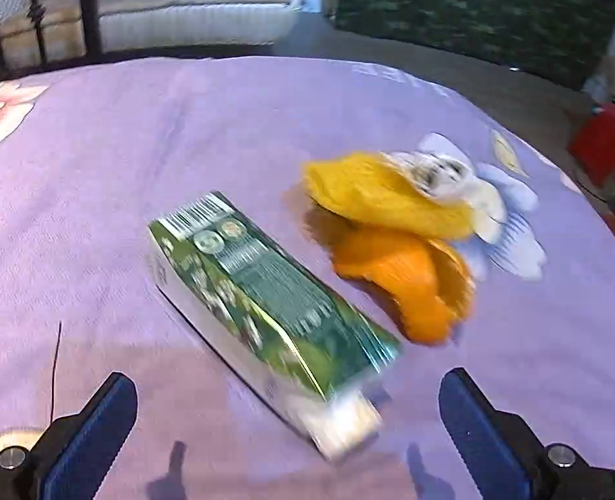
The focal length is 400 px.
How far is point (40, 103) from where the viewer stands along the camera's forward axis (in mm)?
287

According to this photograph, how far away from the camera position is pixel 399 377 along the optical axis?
0.187 m

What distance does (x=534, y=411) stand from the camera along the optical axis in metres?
0.178

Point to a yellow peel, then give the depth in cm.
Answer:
(387, 198), 21.4 cm

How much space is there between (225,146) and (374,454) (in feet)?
0.729

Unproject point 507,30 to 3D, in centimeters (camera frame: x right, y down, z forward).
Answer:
(118.4, -129.2, 188.4)

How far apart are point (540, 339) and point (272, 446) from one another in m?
0.171

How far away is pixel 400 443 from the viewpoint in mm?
160

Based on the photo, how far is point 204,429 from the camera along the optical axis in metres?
0.157

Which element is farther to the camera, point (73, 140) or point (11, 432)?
point (73, 140)

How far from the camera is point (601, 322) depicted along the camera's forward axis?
223mm

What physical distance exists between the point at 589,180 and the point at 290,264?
1683 mm

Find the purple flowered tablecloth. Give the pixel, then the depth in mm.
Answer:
[42, 244], 207 mm

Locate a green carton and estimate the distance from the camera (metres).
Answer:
(270, 296), 0.160 metres

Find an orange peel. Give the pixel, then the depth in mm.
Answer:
(407, 283), 211 mm

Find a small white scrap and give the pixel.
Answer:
[440, 165]

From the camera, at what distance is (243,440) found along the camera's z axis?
0.510 ft

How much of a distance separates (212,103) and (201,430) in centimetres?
24.9

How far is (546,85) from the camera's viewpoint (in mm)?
2021

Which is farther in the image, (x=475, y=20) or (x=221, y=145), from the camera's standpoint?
(x=475, y=20)

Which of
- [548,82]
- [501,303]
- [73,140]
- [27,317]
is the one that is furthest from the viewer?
[548,82]

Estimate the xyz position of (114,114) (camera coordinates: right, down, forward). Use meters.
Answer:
(-0.155, -0.112, 0.286)
